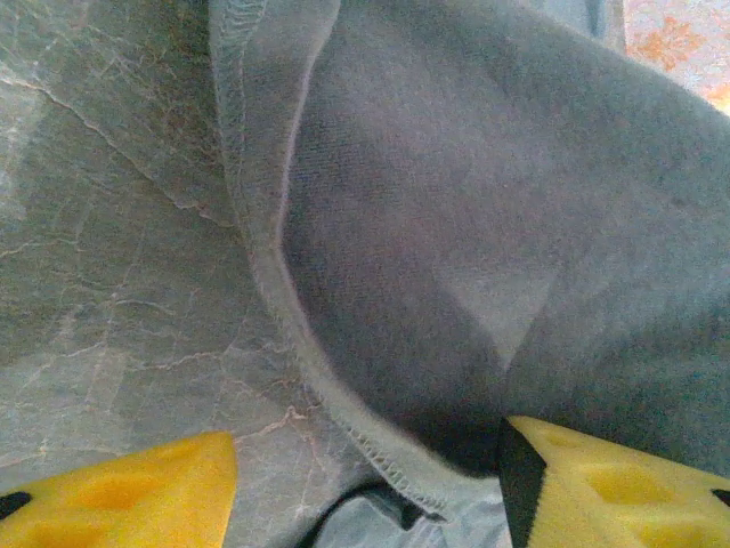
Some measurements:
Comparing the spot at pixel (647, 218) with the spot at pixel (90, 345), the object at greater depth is the spot at pixel (90, 345).
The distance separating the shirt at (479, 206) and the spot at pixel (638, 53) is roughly 19.5 inches.
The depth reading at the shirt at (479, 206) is 4.0 inches.
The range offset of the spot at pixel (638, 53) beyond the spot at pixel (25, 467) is 13.6 inches.
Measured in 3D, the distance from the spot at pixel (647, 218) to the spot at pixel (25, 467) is 6.4 inches.
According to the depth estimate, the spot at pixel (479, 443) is 4.0 inches from the camera.
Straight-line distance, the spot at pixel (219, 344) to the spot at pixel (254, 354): 0.7 inches.
